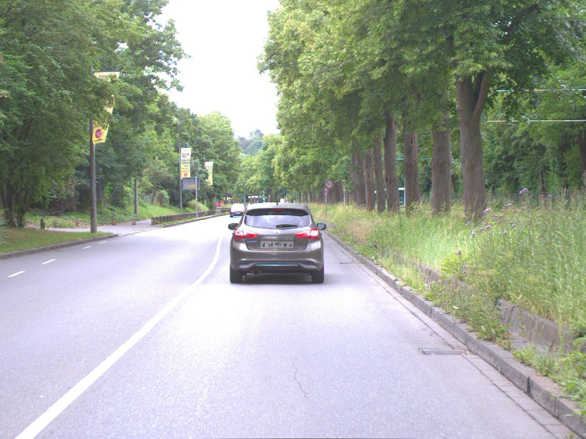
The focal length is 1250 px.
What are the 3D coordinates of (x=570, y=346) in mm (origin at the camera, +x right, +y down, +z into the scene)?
(2343, 1073, 10591)

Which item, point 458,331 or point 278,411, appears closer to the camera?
point 278,411

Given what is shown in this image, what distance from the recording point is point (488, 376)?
11.2m

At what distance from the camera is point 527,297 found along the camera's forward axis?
1303cm

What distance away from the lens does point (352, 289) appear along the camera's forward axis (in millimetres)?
22544

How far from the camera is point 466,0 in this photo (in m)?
27.6

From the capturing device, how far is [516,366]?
427 inches

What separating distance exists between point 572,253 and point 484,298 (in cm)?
252

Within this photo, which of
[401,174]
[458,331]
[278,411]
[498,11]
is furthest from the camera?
[401,174]

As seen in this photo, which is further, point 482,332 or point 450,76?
point 450,76

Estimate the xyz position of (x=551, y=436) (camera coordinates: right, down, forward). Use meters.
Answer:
(1.69, 1.42, 8.20)

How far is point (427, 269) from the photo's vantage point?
2237cm

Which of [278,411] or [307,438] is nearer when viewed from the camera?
[307,438]

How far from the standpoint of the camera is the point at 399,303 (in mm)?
19427

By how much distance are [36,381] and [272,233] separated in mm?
11924

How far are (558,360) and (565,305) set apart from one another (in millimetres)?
1897

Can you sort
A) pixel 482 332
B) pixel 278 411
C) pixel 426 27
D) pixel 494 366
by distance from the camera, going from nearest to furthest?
pixel 278 411 < pixel 494 366 < pixel 482 332 < pixel 426 27

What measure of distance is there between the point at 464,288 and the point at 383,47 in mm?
13754

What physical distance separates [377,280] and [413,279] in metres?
3.27

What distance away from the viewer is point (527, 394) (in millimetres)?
10149

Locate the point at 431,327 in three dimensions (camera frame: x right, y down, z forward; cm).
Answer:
(171, 133, 1551)

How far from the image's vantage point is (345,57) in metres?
34.3

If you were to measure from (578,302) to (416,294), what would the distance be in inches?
348
